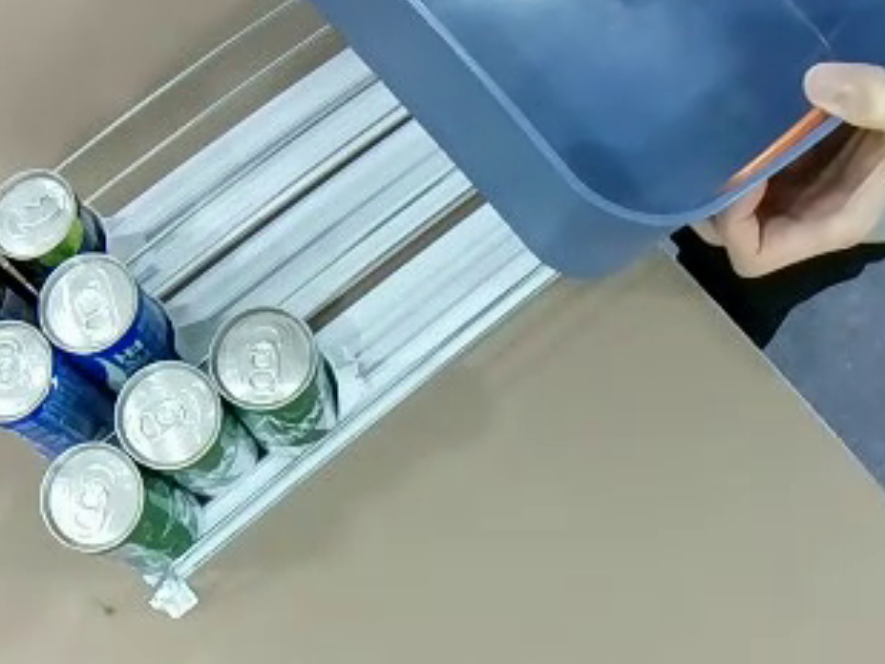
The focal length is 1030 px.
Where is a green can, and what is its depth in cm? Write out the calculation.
Position in the image: (276, 376)
Edge pixels: (230, 401), (322, 355)
Size in the image = sqrt((322 - 230)^2 + (401 - 355)^2) = 103 px
True size ≈ 4.9 cm
Distance = focal length * true size / size in the image = 1030 * 4.9 / 103 = 49.0 cm
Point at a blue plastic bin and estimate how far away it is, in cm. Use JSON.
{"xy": [605, 75], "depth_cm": 43.2}
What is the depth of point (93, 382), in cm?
53.2
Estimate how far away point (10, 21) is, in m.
0.667
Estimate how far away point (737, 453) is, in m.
0.626
